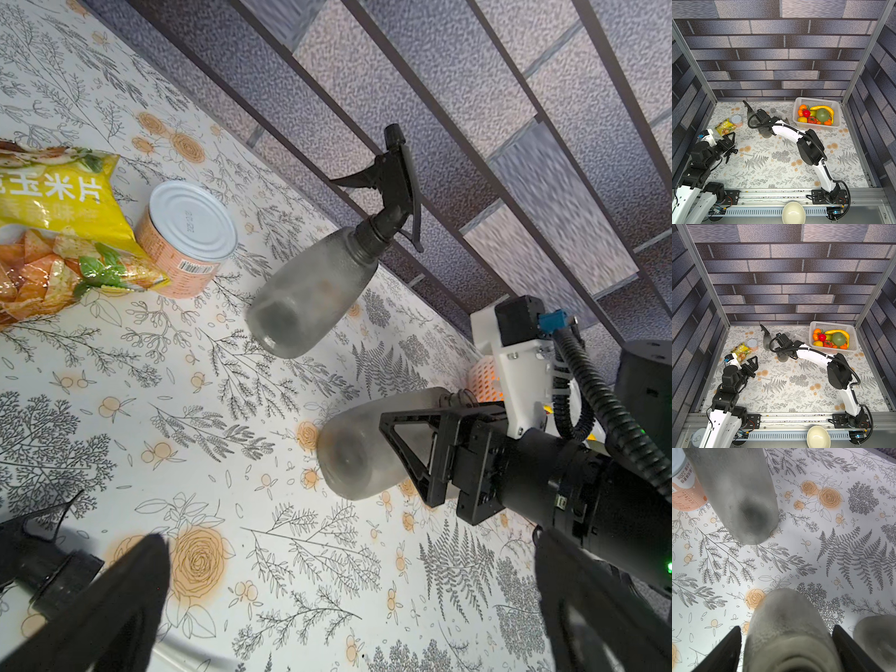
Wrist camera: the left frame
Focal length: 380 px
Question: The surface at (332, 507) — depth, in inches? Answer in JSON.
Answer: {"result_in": 14.2}

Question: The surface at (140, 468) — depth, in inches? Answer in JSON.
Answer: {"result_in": 10.6}

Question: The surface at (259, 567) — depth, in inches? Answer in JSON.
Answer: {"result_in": 11.5}

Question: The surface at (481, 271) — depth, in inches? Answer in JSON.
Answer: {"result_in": 26.9}

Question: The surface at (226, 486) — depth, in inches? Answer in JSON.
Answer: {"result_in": 11.9}

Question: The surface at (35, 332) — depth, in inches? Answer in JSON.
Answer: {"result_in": 10.3}

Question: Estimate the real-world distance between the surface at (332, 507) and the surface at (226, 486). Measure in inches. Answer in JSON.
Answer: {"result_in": 4.3}

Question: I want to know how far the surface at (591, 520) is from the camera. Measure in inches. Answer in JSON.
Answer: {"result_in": 8.2}

